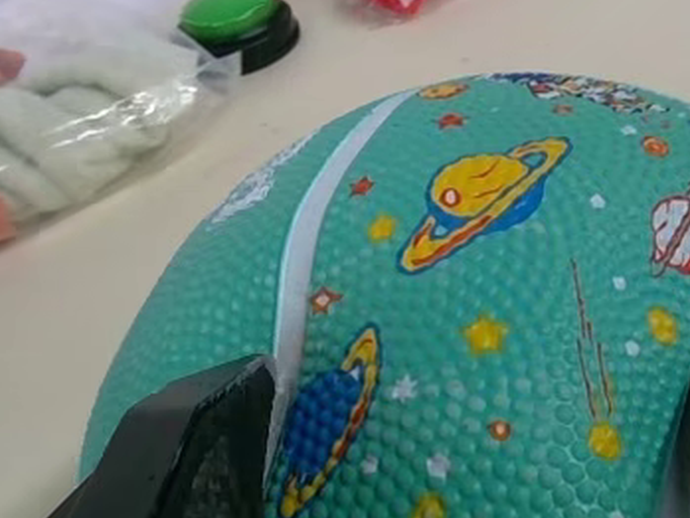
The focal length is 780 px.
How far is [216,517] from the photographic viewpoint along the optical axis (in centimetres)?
7.9

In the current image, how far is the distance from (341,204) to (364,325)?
0.02 meters

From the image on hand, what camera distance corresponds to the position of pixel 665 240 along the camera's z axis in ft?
0.34

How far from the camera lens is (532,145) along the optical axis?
116 millimetres

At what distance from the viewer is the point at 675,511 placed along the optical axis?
84 millimetres

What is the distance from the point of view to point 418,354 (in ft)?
0.31

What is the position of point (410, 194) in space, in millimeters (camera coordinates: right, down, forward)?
(9, -9, 114)

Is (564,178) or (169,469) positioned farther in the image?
(564,178)

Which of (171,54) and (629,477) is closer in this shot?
(629,477)

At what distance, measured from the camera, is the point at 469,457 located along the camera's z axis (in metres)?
0.09

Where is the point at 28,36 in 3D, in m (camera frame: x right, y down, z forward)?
(-0.184, -0.129, 0.481)

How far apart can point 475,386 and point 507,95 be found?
0.202 feet

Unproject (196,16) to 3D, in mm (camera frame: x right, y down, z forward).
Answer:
(-94, -154, 520)

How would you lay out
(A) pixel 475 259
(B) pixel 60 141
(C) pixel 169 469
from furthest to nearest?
(B) pixel 60 141
(A) pixel 475 259
(C) pixel 169 469

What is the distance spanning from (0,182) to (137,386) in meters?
0.32

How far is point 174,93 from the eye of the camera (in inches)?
16.95

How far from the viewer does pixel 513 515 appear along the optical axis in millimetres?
81

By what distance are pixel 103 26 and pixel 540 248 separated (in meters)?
0.43

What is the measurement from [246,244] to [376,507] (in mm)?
49

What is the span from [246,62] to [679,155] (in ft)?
1.36

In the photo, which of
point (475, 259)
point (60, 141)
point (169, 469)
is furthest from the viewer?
point (60, 141)

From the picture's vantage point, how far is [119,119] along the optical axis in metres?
0.42
